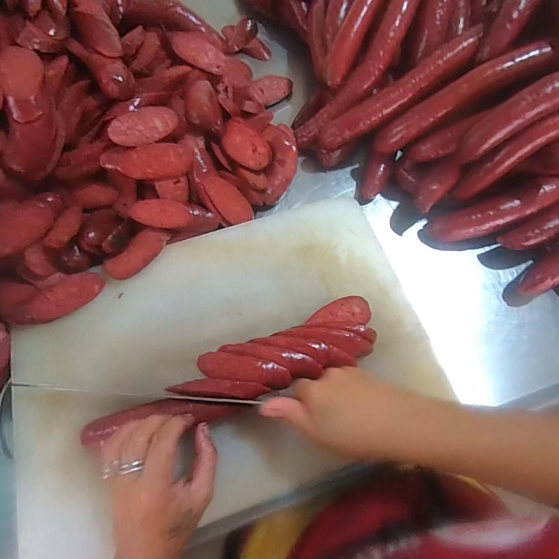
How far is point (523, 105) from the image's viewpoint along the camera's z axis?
1.125 feet

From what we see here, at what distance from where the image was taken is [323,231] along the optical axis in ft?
1.381

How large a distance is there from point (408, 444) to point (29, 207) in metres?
0.441

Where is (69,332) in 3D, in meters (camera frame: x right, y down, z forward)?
(-0.233, 0.059, 0.366)

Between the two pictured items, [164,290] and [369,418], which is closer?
[369,418]

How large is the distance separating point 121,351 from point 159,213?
0.166m

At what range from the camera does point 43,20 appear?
1.224ft

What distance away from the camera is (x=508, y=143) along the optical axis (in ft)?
1.208

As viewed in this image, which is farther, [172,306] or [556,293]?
[556,293]

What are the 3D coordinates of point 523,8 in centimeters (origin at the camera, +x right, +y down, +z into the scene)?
(27.7, -30.7, 37.5)

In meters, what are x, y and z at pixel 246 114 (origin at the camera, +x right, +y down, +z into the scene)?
(-0.046, -0.229, 0.461)

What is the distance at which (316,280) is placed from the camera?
39.3 cm

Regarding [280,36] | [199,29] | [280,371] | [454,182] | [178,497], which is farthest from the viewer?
[280,36]

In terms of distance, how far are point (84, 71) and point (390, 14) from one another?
0.395 metres

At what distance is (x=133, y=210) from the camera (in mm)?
393

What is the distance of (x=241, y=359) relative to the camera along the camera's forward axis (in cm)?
33.2

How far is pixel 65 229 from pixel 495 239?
1.683 ft

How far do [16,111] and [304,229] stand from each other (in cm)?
32.4

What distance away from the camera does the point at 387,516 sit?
0.903 ft

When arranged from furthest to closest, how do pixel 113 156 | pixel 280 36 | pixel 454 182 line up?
1. pixel 280 36
2. pixel 454 182
3. pixel 113 156

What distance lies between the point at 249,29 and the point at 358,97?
28.3 centimetres

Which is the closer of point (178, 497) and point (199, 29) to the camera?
point (178, 497)

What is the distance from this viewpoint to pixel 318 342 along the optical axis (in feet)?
1.106
